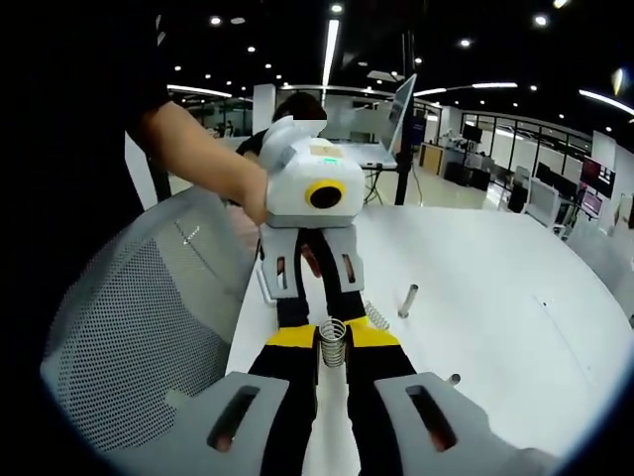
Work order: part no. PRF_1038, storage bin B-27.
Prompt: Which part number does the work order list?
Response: The work order lists part number PRF_1038.

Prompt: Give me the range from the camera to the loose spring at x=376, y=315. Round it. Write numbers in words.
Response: eleven inches

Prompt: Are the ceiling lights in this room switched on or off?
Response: The ceiling lights are switched on.

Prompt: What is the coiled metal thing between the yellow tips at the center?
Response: It is a metal spring.

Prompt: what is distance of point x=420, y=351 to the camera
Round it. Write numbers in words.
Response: nine inches

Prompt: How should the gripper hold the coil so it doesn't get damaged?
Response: Grip it gently by its sides, with just enough force to keep it from slipping without bending the coils.

